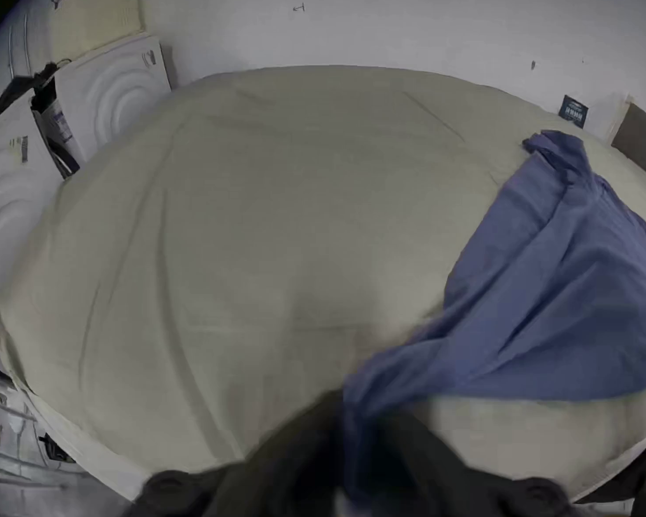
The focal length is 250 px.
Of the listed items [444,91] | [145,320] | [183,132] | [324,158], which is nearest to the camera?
[145,320]

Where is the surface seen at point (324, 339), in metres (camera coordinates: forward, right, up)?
(0.136, 0.000, -0.045)

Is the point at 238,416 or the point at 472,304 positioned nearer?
the point at 238,416

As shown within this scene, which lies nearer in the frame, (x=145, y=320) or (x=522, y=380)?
(x=522, y=380)

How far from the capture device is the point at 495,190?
0.215 m

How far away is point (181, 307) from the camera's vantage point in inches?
6.07

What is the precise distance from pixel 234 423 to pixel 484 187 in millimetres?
291

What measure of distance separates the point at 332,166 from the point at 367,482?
9.71 inches

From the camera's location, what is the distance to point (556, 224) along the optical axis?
17.8 centimetres

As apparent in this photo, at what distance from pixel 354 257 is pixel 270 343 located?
0.078 metres

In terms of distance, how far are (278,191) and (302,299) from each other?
4.45 inches

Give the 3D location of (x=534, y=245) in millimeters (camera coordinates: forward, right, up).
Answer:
(162, 180, 18)

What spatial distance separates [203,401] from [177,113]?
2.101 ft

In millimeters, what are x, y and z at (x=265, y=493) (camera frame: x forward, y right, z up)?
(41, -17, -55)

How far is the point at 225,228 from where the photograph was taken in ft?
0.643

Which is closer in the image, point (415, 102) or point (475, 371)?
point (475, 371)

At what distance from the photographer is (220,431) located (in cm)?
10.8

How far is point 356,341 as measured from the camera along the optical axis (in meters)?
0.134

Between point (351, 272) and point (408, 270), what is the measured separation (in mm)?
38

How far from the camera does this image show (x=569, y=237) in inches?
6.45

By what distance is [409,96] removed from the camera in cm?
42.0

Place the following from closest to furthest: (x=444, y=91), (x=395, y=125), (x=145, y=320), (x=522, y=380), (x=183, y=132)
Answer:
(x=522, y=380)
(x=145, y=320)
(x=395, y=125)
(x=183, y=132)
(x=444, y=91)

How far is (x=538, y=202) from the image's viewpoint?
0.667 ft
